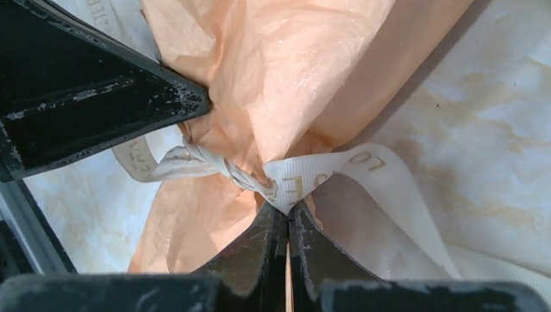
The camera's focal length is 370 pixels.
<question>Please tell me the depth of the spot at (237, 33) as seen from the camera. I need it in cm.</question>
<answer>13.4 cm</answer>
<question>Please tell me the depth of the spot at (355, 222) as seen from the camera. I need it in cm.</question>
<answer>18.2 cm</answer>
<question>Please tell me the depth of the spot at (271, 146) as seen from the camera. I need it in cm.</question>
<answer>12.8 cm</answer>
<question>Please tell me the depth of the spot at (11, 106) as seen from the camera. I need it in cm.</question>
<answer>14.0 cm</answer>
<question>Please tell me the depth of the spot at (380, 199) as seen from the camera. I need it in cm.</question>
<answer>16.5 cm</answer>
